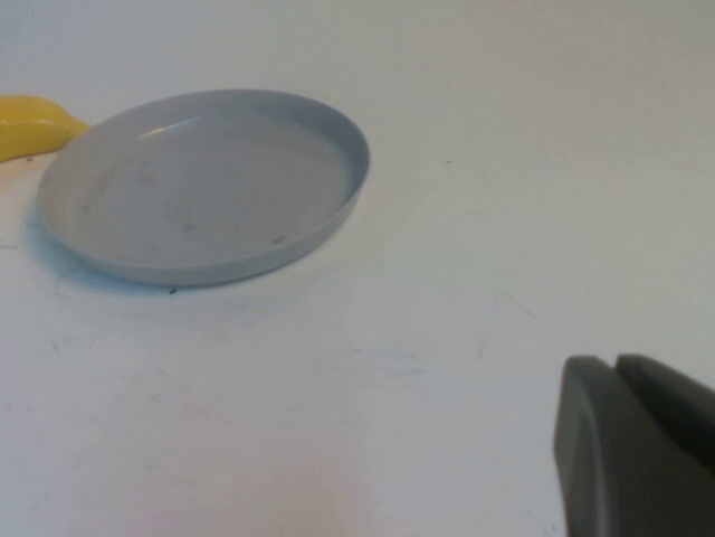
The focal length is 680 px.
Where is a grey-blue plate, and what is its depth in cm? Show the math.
Position in the image: (202, 185)
Edges: (37, 218), (369, 160)
Size in the image = √((369 - 37)² + (218 - 160)²) = 337 px
Real size ≈ 19.3 cm
Distance = focal length × real size / size in the image = 680 × 19.3 / 337 = 38.9 cm
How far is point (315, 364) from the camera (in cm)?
31.4
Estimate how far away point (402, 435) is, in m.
0.283
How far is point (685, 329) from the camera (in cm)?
32.5
